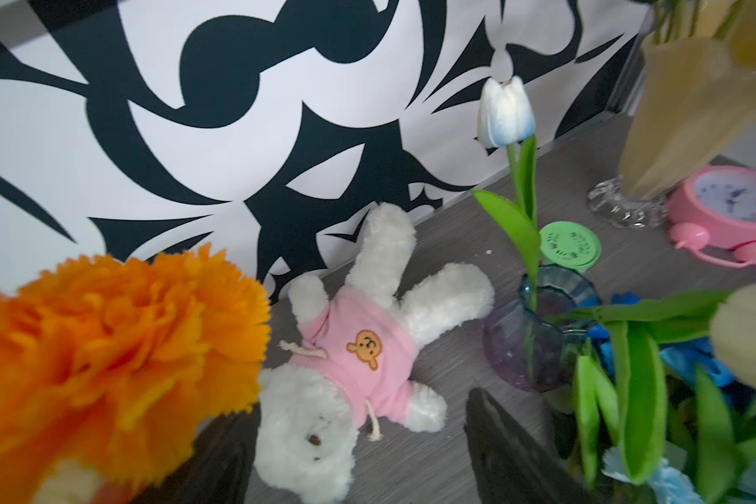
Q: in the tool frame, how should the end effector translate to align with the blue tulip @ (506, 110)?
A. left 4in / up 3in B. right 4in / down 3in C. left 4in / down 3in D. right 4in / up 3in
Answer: D
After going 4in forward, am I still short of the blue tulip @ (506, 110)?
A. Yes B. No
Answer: A
